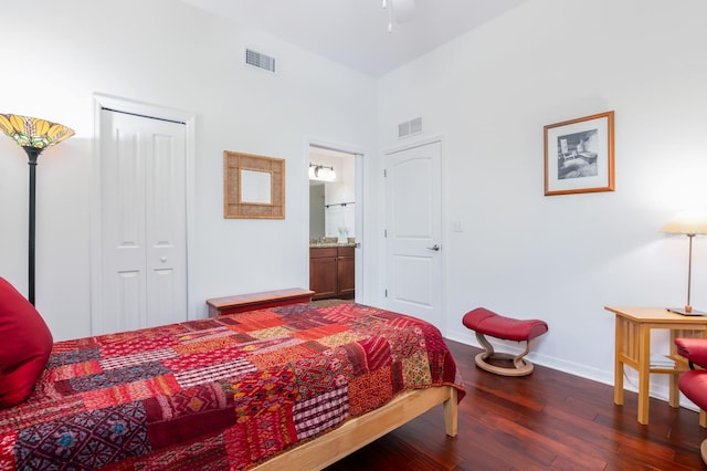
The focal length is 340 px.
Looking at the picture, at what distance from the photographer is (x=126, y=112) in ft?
8.72

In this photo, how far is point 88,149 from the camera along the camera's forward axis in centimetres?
248

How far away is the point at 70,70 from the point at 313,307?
7.83ft

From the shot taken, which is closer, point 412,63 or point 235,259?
point 235,259

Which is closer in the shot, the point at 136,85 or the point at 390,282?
the point at 136,85

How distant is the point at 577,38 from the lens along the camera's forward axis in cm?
266

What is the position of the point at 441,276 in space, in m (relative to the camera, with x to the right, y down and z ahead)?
(0.93, 0.44, 3.64)

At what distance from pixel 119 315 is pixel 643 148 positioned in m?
3.99

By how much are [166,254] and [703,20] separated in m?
4.07

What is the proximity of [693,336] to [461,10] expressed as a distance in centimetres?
296

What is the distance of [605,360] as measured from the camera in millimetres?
2537

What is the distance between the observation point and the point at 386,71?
4156 millimetres

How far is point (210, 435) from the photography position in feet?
3.51

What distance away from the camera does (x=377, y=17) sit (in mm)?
3080

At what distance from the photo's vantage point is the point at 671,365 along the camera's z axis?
7.39ft

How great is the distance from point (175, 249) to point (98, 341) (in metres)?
1.37

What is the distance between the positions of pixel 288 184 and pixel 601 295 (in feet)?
9.43

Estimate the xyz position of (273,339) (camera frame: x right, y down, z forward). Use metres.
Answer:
(-0.37, 0.49, 1.61)

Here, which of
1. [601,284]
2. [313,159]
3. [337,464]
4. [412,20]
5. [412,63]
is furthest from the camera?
[313,159]

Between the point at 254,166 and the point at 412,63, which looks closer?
the point at 254,166

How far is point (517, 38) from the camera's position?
3.01 m

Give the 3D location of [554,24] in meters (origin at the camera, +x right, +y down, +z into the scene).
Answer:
(1.62, -1.70, 2.78)

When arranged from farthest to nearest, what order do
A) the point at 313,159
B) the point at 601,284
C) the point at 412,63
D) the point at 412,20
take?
the point at 313,159 → the point at 412,63 → the point at 412,20 → the point at 601,284
